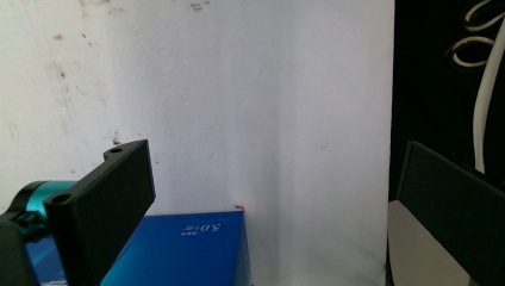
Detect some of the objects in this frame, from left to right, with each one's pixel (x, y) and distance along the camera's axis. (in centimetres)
1. blue box: [207, 249], 20.7 cm
2. white cable: [486, 85], 29.9 cm

